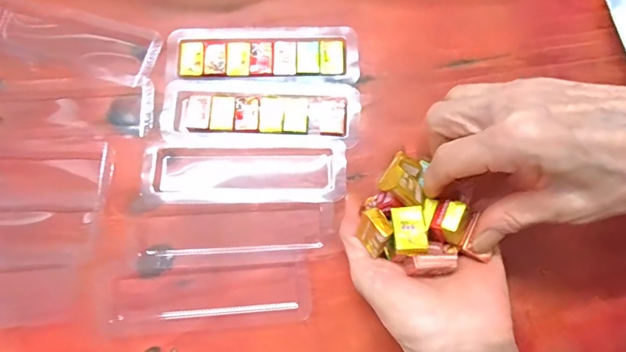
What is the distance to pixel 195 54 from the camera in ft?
0.977

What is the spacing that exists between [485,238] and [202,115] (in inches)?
7.89

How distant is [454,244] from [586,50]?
0.637 feet

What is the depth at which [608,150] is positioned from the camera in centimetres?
16.7

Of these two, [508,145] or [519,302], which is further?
[519,302]

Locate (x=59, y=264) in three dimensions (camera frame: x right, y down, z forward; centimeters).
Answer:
(-17.0, 6.0, 27.6)

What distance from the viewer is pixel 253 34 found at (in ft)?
1.000

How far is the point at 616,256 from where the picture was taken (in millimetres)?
274

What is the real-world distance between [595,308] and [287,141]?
23.5cm

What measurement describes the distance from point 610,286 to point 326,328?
0.629 feet

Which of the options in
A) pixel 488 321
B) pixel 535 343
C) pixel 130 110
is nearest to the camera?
pixel 488 321

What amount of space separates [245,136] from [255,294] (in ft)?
0.355

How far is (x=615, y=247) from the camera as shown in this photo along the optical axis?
0.900 feet

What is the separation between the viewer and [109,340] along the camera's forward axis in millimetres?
263

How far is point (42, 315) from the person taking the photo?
0.267m

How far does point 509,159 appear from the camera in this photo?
0.594 feet

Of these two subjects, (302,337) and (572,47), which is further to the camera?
(572,47)

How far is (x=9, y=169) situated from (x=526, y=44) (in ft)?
1.270

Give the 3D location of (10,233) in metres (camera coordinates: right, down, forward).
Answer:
(-0.209, 0.039, 0.283)

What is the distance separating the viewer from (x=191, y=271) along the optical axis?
27.6cm

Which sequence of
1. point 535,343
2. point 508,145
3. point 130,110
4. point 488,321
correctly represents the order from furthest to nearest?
point 130,110
point 535,343
point 488,321
point 508,145

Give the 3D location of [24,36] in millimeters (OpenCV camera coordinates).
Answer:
(-217, -105, 308)

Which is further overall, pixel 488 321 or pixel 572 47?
pixel 572 47
